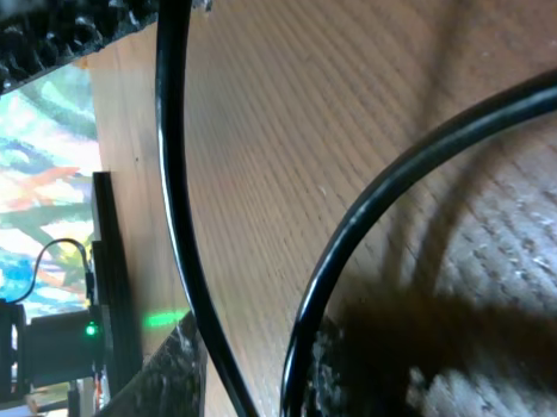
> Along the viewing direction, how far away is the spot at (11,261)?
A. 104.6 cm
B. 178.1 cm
A
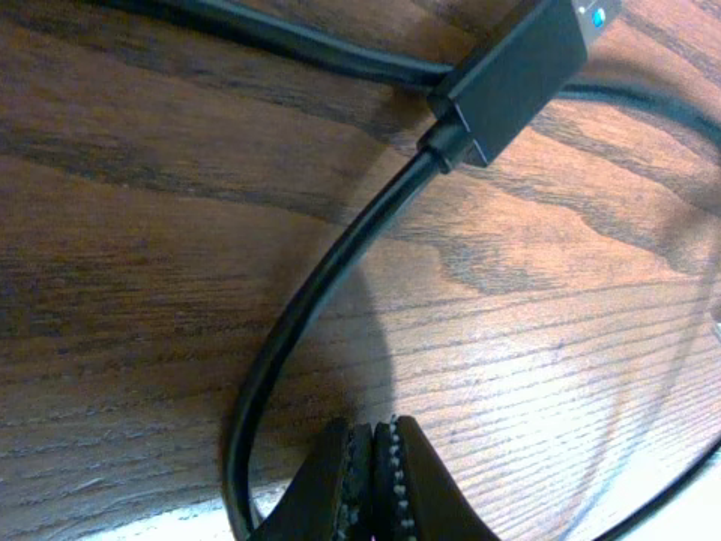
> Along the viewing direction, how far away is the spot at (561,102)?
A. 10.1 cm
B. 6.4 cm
A
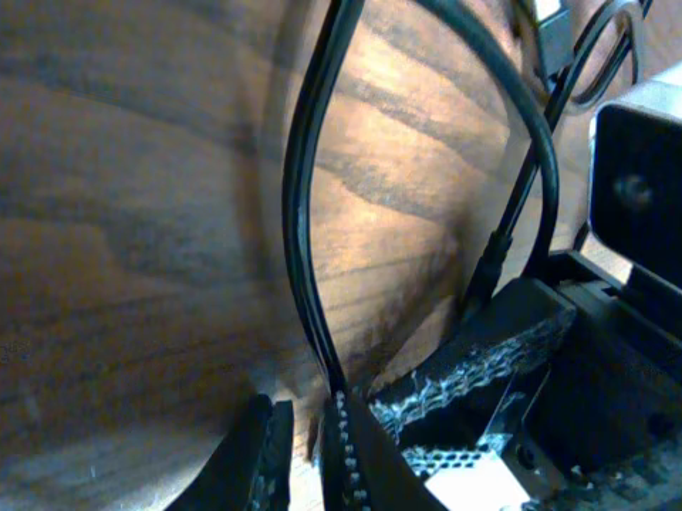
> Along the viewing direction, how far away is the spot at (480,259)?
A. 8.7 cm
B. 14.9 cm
B
